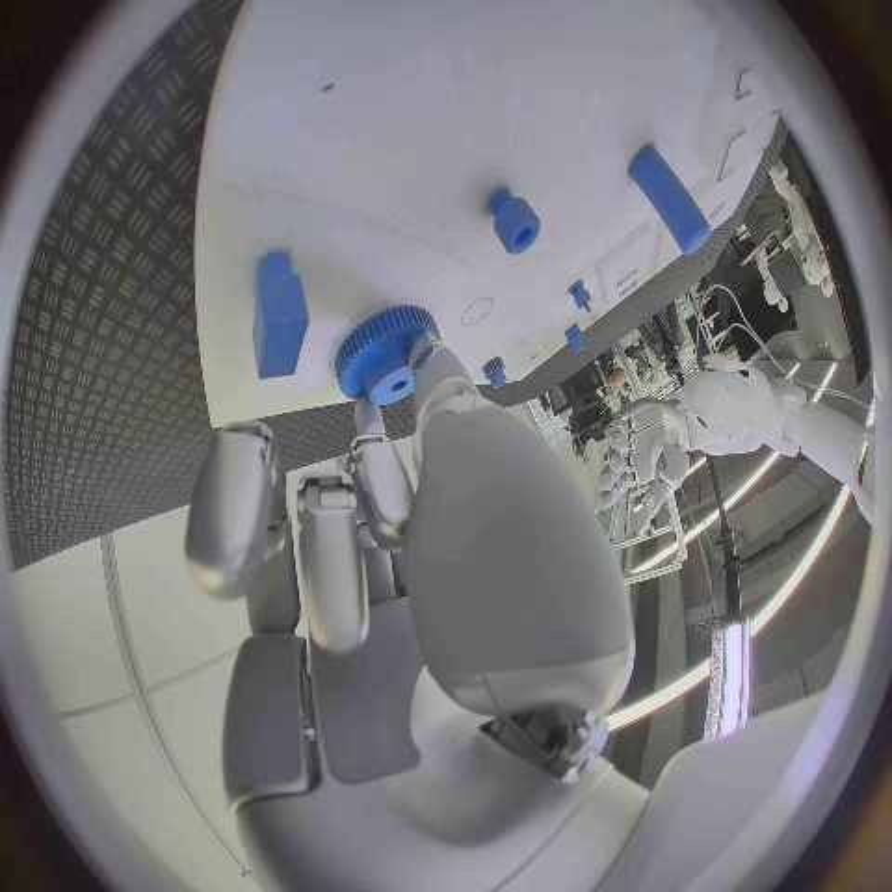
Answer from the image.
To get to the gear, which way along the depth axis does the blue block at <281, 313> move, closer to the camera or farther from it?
Farther
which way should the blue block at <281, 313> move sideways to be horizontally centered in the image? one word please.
Right
